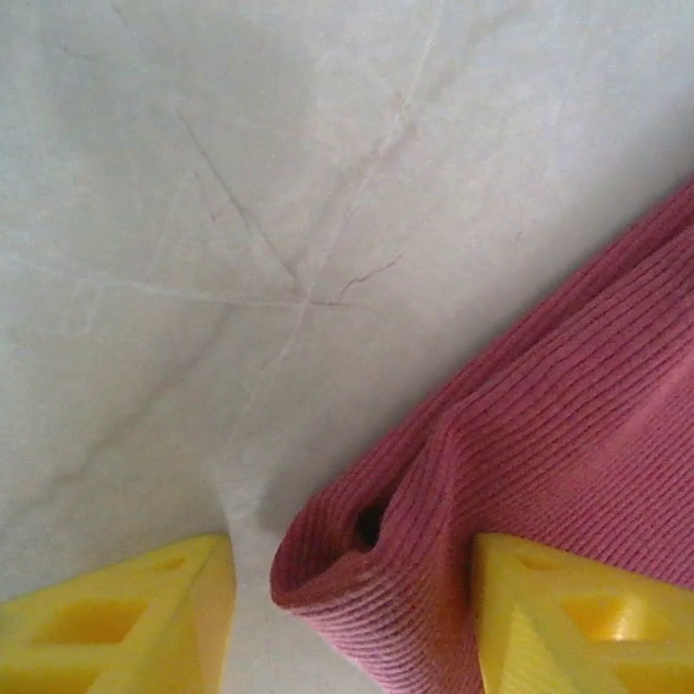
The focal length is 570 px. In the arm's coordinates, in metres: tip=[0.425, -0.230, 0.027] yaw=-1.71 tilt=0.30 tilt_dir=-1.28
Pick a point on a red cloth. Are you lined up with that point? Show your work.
Red cloth: at (645, 391)
Where the gripper would land: (352, 563)
Gap right in the image ≈ 0.043 m
Gap up in the image ≈ 0.029 m
Image right, in the arm's axes = (cos(yaw), sin(yaw)) = (cos(-1.71), sin(-1.71)) = (-0.139, -0.990)
Image up, in the arm's axes = (-sin(yaw), cos(yaw)) = (0.990, -0.139)
Move = gap right × image right + gap up × image up = 0.043 × (-0.139, -0.990) + 0.029 × (0.990, -0.139) = (0.023, -0.047) m
Goal = tip + move = (0.425, -0.230) + (0.023, -0.047) = (0.448, -0.277) m
Length of the move = √(0.023² + (-0.047)²) = 0.052 m
Lined up (within 0.02 m)? 0.052 ≥ 0.02, so no
